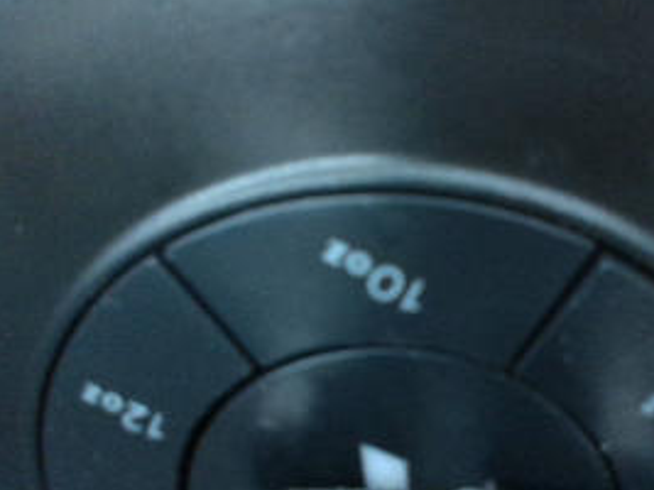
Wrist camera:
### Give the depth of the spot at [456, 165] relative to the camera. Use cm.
5.2 centimetres

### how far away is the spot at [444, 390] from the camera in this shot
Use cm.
6.0 centimetres

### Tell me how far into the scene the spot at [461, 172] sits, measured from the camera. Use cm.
5.2 centimetres

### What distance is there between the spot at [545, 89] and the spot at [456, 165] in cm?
0.8 centimetres

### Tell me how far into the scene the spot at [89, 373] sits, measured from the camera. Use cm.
6.5 centimetres

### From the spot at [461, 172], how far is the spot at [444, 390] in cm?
1.9 centimetres

